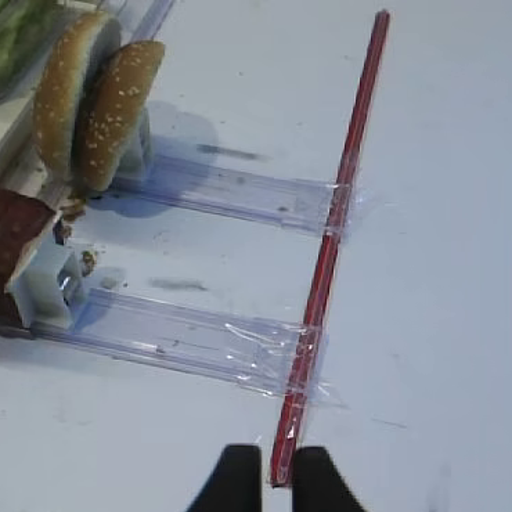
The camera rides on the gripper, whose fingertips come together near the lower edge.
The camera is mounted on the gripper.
Operator: how far are the fingertips from the red strip seen at (x=330, y=235)?
Robot: 281 mm
